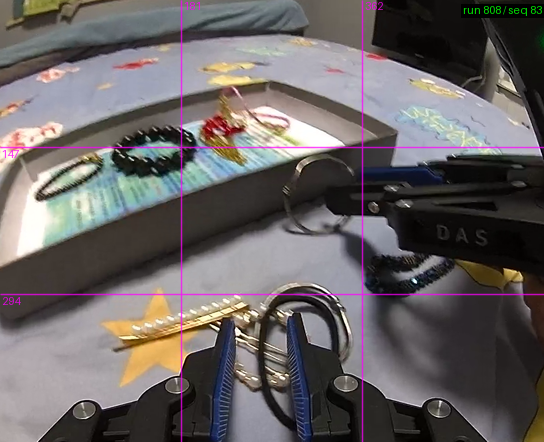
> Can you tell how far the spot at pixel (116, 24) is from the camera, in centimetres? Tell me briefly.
Somewhere near 88.0 cm.
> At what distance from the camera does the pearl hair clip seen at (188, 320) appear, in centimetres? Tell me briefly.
About 13.4 cm from the camera.
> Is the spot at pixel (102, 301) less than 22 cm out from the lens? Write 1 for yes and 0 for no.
1
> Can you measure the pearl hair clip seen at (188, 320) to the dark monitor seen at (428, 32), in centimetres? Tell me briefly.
I get 171.1 cm.
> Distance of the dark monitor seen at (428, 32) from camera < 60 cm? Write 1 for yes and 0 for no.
0
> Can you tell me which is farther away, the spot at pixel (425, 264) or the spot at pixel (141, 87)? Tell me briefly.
The spot at pixel (141, 87), by depth.
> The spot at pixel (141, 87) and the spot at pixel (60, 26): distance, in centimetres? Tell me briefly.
The distance is about 191.1 cm.
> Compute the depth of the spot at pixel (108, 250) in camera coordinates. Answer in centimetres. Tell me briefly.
13.6 cm from the camera.
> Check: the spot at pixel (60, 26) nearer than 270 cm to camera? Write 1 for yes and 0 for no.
1
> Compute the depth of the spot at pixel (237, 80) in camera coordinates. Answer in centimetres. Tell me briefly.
47.5 cm, roughly.
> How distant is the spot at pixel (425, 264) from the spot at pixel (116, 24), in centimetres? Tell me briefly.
Estimated: 124.5 cm.
